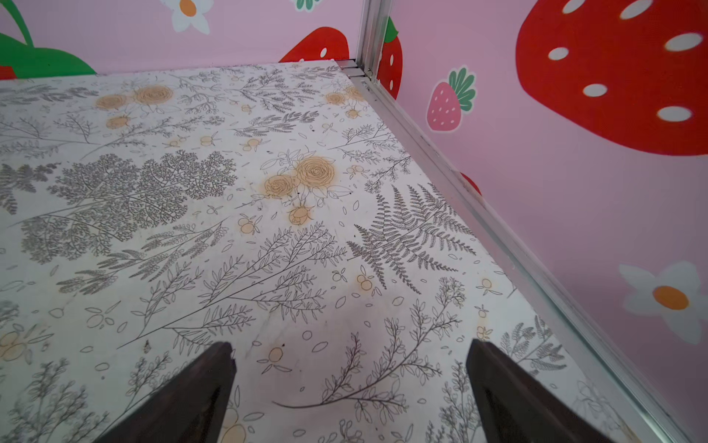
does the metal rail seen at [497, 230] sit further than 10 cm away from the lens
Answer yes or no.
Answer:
Yes.
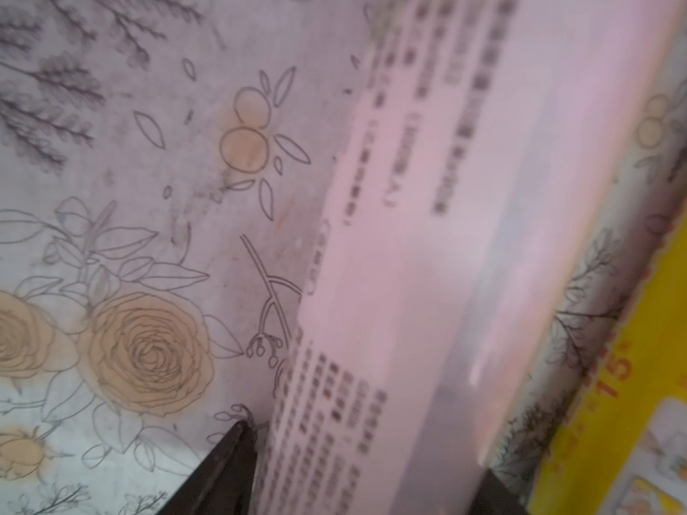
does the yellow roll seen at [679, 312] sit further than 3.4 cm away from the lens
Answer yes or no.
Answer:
Yes.
